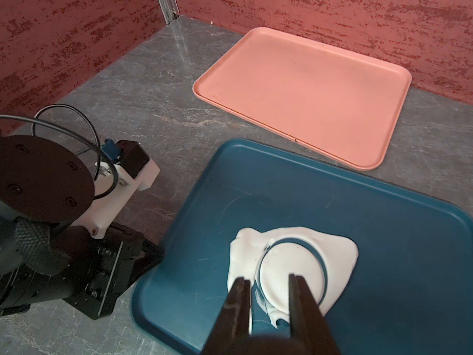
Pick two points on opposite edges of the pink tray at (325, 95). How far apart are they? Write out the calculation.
Real size ~ 38.4 cm
Edge pixels: (218, 60), (395, 123)
Apparent size = sqrt((395 - 218)**2 + (123 - 60)**2) = 188 px
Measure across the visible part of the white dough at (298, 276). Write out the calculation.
Real size ~ 14.2 cm
Edge pixels: (228, 271), (347, 281)
Apparent size = sqrt((347 - 228)**2 + (281 - 271)**2) = 119 px
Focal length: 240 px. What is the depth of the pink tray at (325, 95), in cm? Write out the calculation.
Distance = focal length * real size / apparent size = 240 * 38.4 / 188 = 49.0 cm
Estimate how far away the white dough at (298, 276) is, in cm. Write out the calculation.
Distance = focal length * real size / apparent size = 240 * 14.2 / 119 = 28.6 cm
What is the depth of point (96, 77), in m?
0.543
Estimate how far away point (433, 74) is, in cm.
47.6
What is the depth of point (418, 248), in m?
0.309
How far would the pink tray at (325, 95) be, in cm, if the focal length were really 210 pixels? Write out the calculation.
Distance = focal length * real size / apparent size = 210 * 38.4 / 188 = 42.9 cm
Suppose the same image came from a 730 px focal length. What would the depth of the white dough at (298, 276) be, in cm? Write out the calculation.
Distance = focal length * real size / apparent size = 730 * 14.2 / 119 = 87.1 cm
